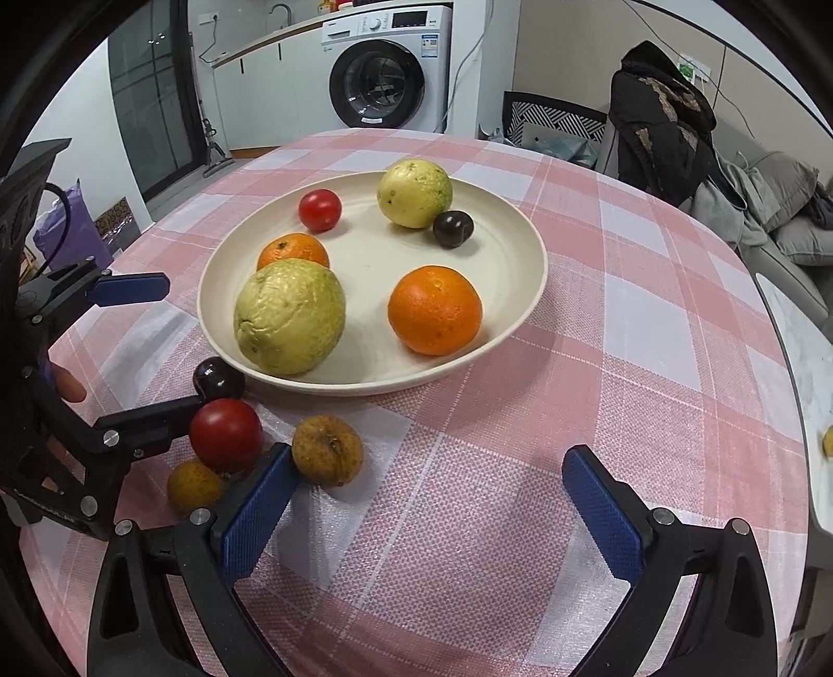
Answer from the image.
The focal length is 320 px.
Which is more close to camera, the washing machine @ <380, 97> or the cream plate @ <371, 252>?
the cream plate
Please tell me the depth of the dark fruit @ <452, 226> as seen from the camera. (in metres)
about 0.180 metres
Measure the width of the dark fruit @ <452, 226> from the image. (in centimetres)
about 2.5 centimetres
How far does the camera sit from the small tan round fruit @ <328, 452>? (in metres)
about 0.097 metres
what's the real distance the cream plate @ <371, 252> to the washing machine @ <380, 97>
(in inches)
about 60.7 inches
